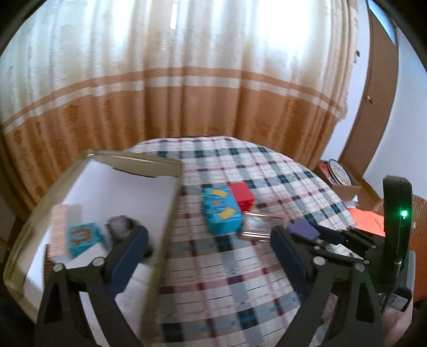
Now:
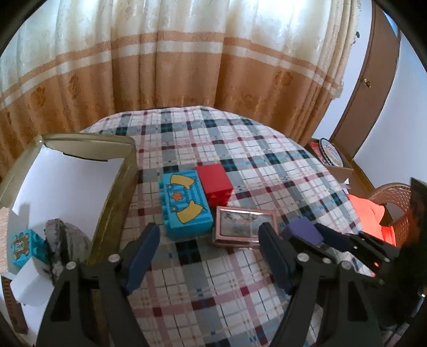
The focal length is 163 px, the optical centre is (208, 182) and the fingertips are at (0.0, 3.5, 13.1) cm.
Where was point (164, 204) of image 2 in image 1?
[208, 208]
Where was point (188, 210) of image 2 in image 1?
[226, 212]
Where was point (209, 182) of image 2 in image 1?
[238, 194]
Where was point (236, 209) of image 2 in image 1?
[257, 214]
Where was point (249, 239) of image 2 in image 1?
[268, 234]
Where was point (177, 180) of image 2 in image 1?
[216, 192]
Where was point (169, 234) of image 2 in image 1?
[211, 230]
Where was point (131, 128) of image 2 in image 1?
[170, 152]
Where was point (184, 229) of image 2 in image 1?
[224, 224]
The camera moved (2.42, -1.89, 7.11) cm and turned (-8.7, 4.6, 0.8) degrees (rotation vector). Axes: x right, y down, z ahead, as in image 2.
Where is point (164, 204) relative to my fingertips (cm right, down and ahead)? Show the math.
Match in image 1: (208, 208)
Lens distortion: small
With the camera's turn undone = (208, 208) rotated by (8.7, -4.6, -0.8) degrees = (195, 183)
Shift in x = 195 - 164 = 31 px
Pixels from centre = 195 - 208 = -13 px
Depth = (focal length * move right - pixels from centre * move ahead) / shift = (163 * 2.42 - (-13) * 7.11) / 31 = (394.46 - (-92.43)) / 31 = 486.89 / 31 = 15.7 cm
Right of the camera: about -4.4 cm
Down from the camera: about 2.2 cm
From the fingertips = (right, down, depth) - fingertips = (-4.4, 2.2, 15.7) - (0.0, 3.5, 13.1) = (-4.4, -1.3, 2.6) cm
Between the fingers? no
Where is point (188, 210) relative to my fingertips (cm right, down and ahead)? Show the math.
Match in image 1: (226, 212)
Lens distortion: small
With the camera's turn undone = (226, 212) rotated by (8.7, -4.6, -0.8) degrees = (213, 187)
Shift in x = 213 - 188 = 25 px
Pixels from centre = 213 - 208 = 5 px
Depth = (focal length * move right - pixels from centre * move ahead) / shift = (163 * 2.42 - 5 * 7.11) / 25 = (394.46 - 35.55) / 25 = 358.91 / 25 = 14.4 cm
Right of the camera = (x - centre x) * depth / focal length = (188 - 208) * 14.4 / 163 = -1.8 cm
Down from the camera = (y - centre y) * depth / focal length = (210 - 182) * 14.4 / 163 = 2.5 cm
From the fingertips = (right, down, depth) - fingertips = (-1.8, 2.5, 14.4) - (0.0, 3.5, 13.1) = (-1.8, -1.0, 1.3) cm
Between the fingers? maybe
